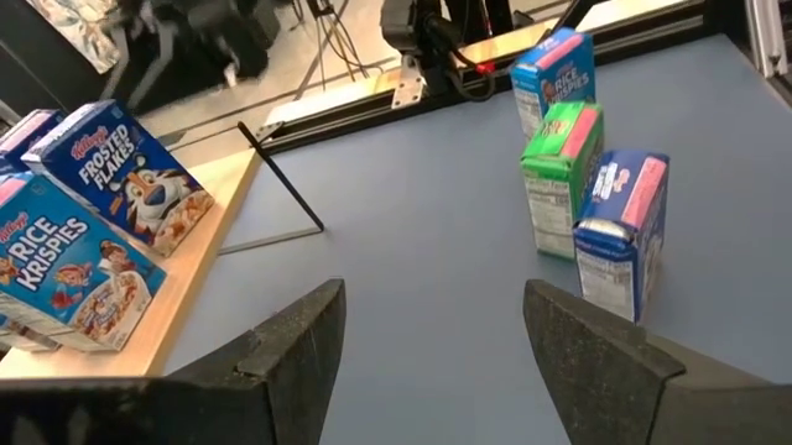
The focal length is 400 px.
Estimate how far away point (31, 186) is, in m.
0.26
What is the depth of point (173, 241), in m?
0.37
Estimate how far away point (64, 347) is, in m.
0.33
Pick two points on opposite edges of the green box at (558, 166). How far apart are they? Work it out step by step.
Real size ≈ 12.9 cm
Endpoints: (537, 246), (575, 103)
Size in pixels = √((575 − 537)² + (246 − 103)²) = 148 px
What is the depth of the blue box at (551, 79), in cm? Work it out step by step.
Real size ≈ 8.4 cm
Endpoints: (516, 100), (593, 56)
Size in pixels = √((593 − 516)² + (100 − 56)²) = 89 px
Depth = focal length × real size / size in pixels = 400 × 8.4 / 89 = 37.8 cm
